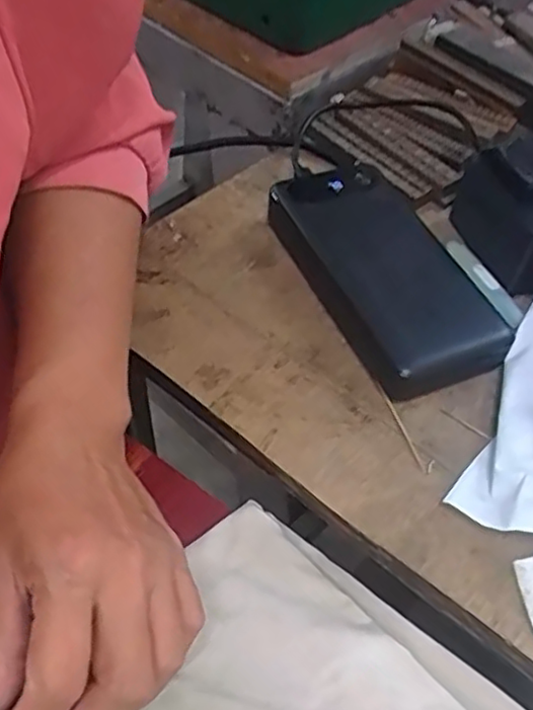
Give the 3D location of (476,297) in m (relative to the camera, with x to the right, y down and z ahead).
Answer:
(0.111, -0.030, 0.358)

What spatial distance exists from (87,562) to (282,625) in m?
0.101

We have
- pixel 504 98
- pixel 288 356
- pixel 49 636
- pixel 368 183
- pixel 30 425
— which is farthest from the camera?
pixel 504 98

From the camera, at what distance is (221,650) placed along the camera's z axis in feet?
0.908

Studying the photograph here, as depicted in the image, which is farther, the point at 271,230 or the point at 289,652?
the point at 271,230

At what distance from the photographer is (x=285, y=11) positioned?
59.6 centimetres

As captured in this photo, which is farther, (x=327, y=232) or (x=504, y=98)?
(x=504, y=98)

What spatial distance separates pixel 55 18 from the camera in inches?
10.22

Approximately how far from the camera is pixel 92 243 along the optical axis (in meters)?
0.322

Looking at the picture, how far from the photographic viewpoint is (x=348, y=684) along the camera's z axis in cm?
26.9

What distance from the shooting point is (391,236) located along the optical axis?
376 mm

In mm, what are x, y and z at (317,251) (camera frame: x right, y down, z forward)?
(28, -56, 376)

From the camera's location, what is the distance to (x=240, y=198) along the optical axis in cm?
43.9

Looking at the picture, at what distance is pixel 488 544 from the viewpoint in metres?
0.292

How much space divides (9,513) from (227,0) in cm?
52.4

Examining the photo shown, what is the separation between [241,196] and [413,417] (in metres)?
0.189

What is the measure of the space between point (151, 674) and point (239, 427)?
0.126m

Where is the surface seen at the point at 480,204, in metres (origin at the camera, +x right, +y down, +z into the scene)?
(0.127, -0.089, 0.407)

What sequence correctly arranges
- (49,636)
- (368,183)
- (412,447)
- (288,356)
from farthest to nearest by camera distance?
(368,183) > (288,356) > (412,447) > (49,636)

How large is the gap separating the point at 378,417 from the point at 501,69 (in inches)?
12.48

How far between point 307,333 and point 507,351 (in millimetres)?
105

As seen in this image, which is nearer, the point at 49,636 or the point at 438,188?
the point at 49,636

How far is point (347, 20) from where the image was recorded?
658 mm
